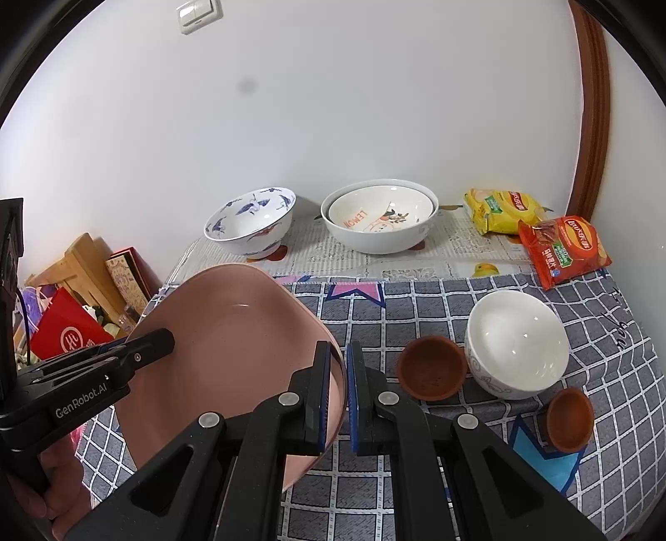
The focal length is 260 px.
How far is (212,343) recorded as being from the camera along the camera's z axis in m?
0.159

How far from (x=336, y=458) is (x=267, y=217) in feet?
1.510

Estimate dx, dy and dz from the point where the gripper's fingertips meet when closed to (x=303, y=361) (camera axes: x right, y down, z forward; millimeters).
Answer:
(-21, 8, 13)

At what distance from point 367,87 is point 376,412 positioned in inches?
19.31

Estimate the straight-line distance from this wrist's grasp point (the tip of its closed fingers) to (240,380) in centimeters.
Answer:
6.9

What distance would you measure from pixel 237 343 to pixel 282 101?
1.460 ft

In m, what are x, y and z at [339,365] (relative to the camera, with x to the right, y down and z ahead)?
(0.001, 0.040, 0.121)

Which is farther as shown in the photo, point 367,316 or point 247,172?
point 247,172

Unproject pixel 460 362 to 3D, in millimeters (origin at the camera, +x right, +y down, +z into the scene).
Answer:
(123, 79, 229)

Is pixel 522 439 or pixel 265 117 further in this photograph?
pixel 265 117

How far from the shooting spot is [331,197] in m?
0.457

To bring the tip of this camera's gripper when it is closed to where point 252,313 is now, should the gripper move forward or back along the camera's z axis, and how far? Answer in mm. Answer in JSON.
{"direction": "forward", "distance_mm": 37}

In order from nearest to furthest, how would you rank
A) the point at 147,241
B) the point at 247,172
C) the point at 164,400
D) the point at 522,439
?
the point at 164,400 < the point at 522,439 < the point at 247,172 < the point at 147,241

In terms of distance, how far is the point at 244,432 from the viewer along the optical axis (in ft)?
0.215

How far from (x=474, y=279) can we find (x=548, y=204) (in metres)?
0.407

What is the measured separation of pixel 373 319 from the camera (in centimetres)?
32.4

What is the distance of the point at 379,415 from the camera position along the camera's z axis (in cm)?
7.3

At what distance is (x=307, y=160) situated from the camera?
0.466 m

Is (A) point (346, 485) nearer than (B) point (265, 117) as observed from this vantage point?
Yes

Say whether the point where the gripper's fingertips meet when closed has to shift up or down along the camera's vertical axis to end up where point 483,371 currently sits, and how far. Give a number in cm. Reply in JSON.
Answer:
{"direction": "down", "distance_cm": 4.1}

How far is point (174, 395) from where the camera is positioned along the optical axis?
14.0cm

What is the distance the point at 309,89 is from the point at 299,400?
1.615 feet

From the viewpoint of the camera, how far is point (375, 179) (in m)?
0.476

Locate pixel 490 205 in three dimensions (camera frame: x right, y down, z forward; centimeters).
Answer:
(27.0, -13.9, 38.2)

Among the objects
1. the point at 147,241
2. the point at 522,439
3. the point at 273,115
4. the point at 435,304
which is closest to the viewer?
the point at 522,439

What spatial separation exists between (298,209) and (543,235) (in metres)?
0.478

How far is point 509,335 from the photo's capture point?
0.242 meters
